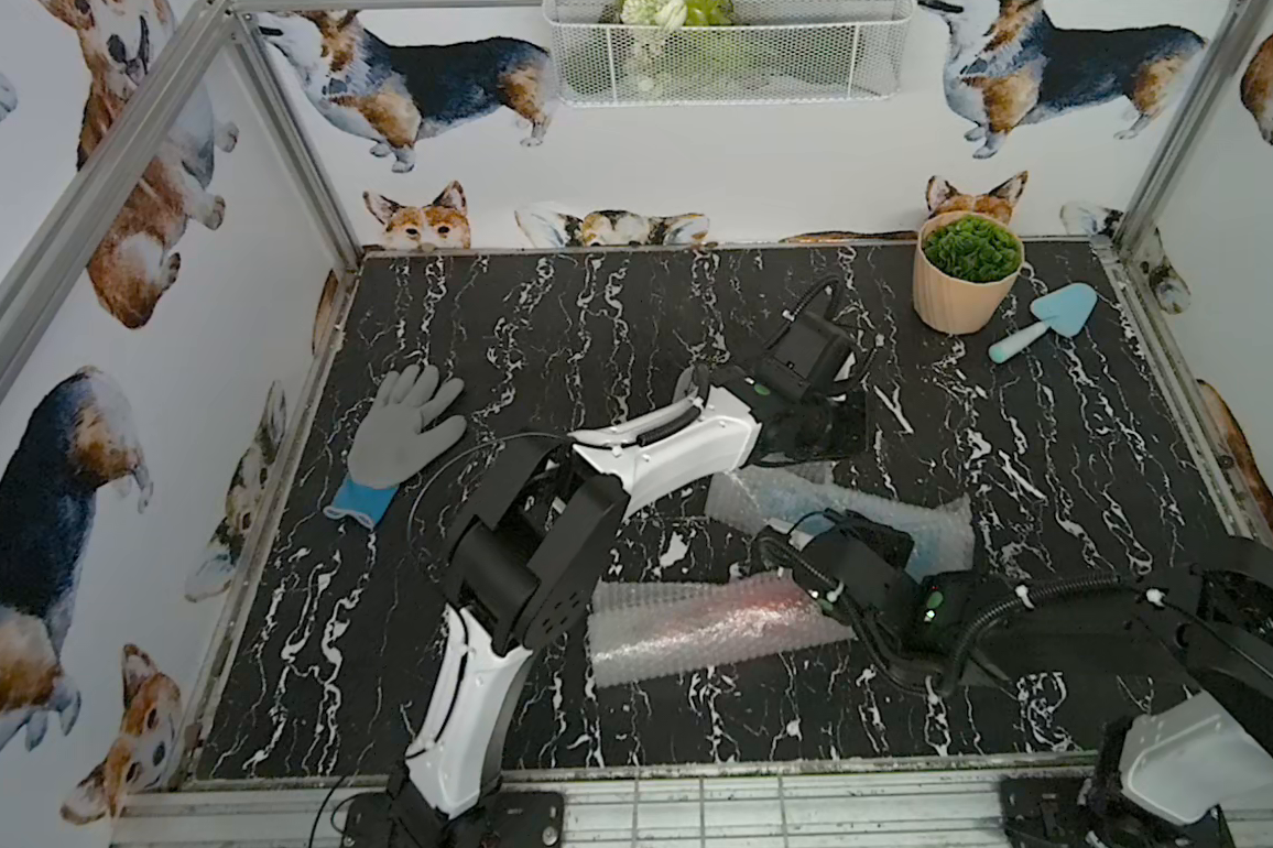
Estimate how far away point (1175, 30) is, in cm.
102.5
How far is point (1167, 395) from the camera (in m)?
1.086
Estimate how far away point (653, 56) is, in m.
0.894
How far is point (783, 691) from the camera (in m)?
0.836
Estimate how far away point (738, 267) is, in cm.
122.7
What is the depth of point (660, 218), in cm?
125.6
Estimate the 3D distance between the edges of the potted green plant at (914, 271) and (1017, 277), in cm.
12.9
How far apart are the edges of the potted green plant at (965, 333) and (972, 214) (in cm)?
16.0
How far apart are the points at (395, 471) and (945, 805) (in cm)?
68.2
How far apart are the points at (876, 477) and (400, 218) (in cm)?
79.0
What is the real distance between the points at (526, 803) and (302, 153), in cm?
83.8
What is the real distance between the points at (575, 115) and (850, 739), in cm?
81.9
